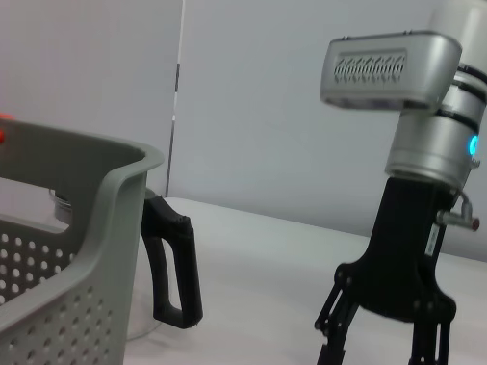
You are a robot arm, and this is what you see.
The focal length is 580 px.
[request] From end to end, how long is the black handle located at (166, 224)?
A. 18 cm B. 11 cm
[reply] B
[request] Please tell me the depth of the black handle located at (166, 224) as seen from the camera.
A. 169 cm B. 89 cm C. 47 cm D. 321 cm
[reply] C
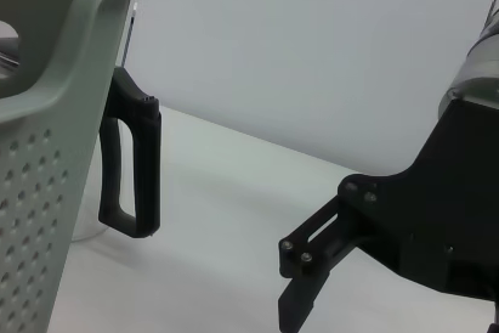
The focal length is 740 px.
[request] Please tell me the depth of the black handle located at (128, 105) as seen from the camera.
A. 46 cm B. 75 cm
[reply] A
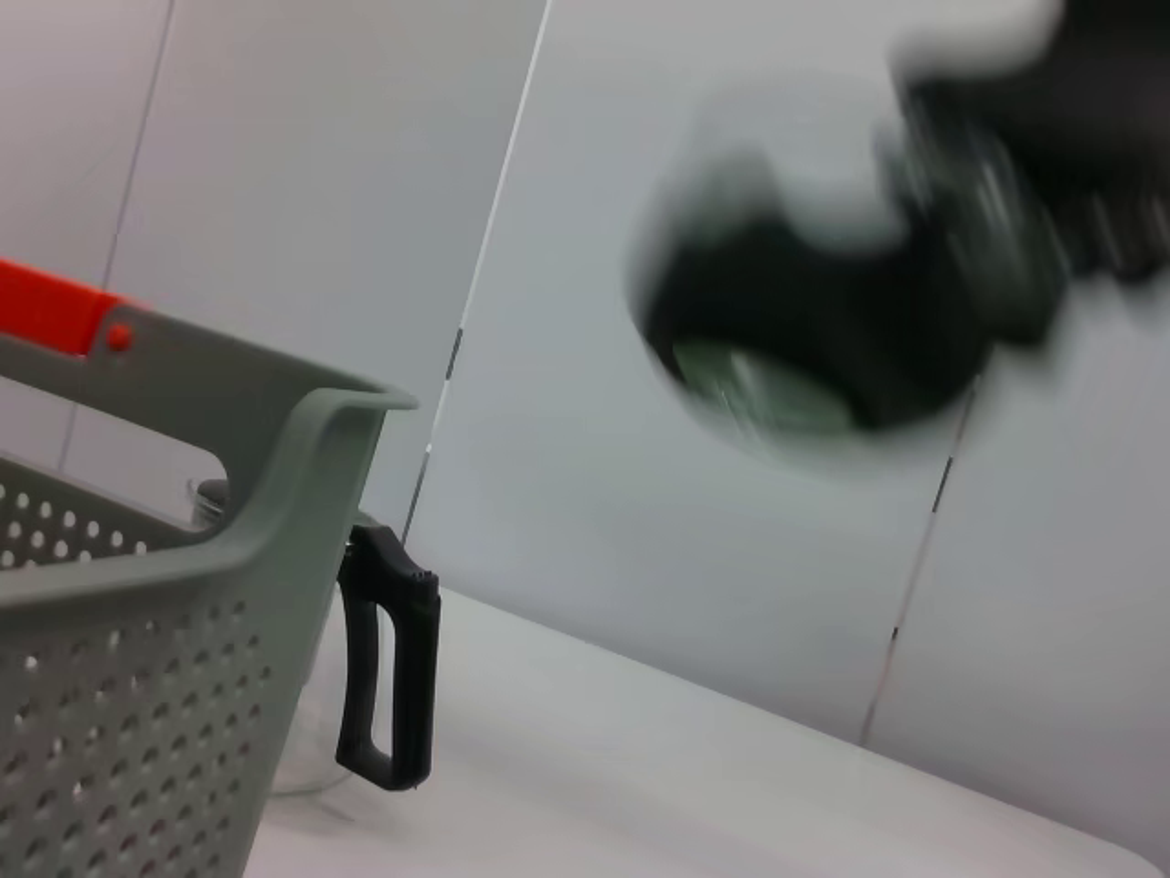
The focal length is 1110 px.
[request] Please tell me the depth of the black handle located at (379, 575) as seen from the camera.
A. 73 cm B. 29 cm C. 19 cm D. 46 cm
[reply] D
